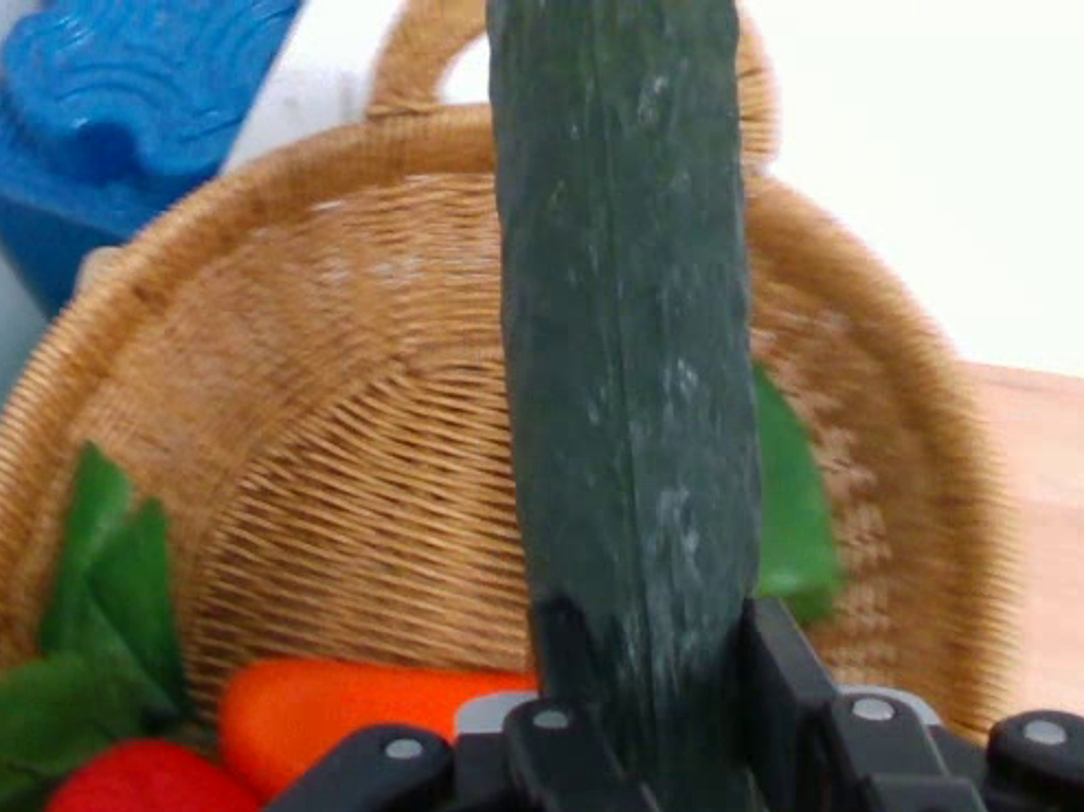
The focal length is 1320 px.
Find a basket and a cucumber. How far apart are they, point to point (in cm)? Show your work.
Basket: at (292, 440), depth ≈ 39.9 cm
Cucumber: at (626, 393), depth ≈ 17.6 cm
Offset in the image plane ≈ 7.1 cm
Depth offset = 39.9 - 17.6 = 22.3 cm
Straight-line distance = √(offset in the image plane² + depth offset²) = √(7.1² + 22.3²) = 23.4 cm
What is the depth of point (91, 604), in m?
0.353
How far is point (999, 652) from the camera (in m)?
0.327
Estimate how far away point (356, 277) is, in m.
0.402
